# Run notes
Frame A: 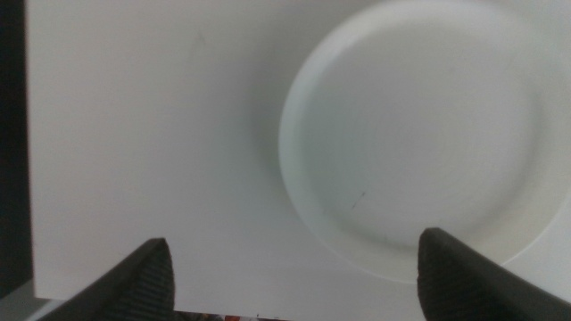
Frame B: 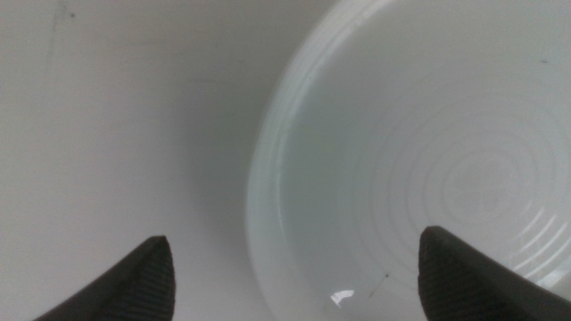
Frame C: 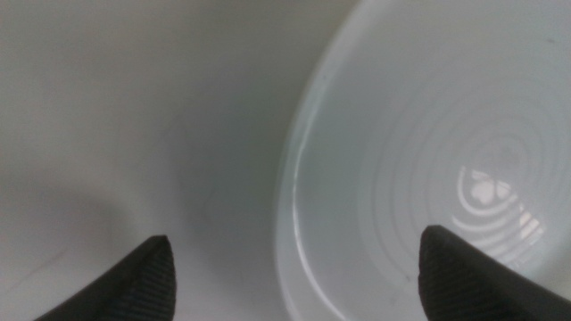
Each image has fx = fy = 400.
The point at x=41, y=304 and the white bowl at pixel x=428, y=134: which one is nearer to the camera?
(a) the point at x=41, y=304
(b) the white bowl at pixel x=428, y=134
(a)
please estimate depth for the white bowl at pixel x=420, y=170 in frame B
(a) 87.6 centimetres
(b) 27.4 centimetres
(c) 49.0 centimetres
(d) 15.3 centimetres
(d)
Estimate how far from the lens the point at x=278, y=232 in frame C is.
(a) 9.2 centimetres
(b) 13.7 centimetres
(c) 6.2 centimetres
(b)
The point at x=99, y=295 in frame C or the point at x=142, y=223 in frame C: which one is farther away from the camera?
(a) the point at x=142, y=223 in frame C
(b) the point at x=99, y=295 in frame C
(a)
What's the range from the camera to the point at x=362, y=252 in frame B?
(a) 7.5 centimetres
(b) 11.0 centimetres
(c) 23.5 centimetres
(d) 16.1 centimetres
(d)
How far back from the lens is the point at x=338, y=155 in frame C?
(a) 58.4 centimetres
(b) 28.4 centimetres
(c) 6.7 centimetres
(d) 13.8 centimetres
(d)
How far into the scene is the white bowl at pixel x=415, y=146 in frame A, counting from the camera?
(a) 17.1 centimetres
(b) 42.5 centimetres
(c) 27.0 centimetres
(c)
